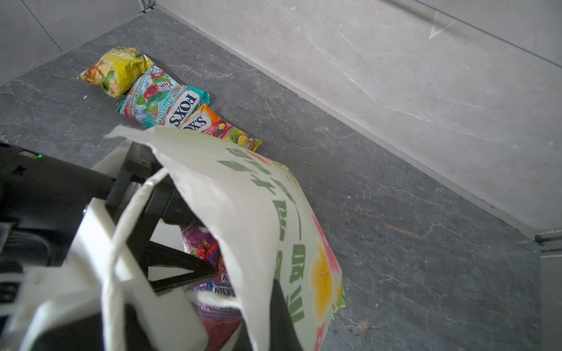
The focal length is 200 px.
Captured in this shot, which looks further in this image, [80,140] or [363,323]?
[80,140]

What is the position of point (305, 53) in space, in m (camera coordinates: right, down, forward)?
(0.079, -0.258, 0.446)

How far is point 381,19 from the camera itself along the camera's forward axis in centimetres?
32.7

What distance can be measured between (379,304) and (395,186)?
0.21 m

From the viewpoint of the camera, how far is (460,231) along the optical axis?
0.39m

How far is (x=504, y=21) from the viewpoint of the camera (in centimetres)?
25.7

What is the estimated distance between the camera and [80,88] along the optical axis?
0.43 metres

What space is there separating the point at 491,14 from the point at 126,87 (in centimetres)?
60.8

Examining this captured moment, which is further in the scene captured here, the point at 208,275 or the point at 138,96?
the point at 138,96

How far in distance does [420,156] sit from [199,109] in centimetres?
49.7

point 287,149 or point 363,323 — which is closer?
point 363,323

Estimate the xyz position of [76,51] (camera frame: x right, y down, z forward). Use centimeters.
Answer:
(-47.4, -28.3, 48.0)

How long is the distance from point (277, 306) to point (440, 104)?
454 millimetres

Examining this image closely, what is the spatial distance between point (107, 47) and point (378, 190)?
72.1 cm

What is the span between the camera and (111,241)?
0.10 meters

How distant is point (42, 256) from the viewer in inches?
3.84

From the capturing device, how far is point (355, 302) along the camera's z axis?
0.32 m

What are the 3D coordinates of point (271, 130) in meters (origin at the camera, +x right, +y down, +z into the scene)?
(0.002, -0.094, 0.440)

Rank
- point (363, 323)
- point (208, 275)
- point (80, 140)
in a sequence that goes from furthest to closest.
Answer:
point (80, 140)
point (363, 323)
point (208, 275)

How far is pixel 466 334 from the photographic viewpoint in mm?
316

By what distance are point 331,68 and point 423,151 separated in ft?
0.88

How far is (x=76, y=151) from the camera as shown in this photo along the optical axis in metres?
0.37

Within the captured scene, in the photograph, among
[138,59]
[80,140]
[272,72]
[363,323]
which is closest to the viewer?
[363,323]
